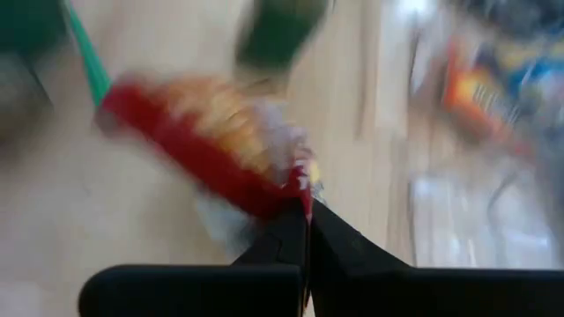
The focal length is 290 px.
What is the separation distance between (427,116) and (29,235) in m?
0.392

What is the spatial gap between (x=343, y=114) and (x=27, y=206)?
0.848 ft

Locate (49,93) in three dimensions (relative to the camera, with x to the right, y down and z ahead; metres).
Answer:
(-0.151, -0.043, 0.187)

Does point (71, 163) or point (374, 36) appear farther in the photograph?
point (374, 36)

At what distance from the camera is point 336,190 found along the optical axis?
26.0cm

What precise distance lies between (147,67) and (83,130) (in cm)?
6.8

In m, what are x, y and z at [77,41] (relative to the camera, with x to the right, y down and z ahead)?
(-0.144, -0.084, 0.203)

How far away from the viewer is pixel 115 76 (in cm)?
20.6

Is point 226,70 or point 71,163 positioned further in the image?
point 226,70

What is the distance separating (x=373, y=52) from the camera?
13.84 inches

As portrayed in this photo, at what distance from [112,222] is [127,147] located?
0.051m

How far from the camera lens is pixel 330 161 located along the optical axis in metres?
0.268

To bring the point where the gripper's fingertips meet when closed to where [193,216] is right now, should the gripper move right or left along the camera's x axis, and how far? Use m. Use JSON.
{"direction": "left", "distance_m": 0.070}

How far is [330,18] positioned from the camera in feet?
1.110

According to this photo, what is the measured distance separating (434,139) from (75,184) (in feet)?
1.196

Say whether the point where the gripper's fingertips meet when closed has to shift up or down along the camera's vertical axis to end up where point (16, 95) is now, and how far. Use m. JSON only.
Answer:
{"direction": "up", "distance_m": 0.056}

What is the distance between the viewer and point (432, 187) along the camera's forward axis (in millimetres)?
324

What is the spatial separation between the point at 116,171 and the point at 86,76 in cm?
7.2

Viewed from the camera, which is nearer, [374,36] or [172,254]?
[172,254]

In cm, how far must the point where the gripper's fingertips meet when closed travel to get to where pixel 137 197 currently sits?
13.0

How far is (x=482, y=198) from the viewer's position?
1.182 ft

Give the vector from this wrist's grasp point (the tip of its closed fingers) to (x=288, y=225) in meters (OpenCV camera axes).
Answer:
(-0.008, 0.000, -0.030)

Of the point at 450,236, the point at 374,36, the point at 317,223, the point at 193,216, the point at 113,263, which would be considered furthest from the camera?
the point at 374,36

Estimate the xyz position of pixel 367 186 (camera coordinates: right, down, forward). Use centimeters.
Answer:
(8.6, 2.7, 27.8)

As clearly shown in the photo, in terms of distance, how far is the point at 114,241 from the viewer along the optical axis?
17.3 centimetres

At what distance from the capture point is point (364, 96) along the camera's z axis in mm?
318

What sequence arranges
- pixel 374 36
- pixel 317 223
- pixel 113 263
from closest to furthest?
pixel 317 223, pixel 113 263, pixel 374 36
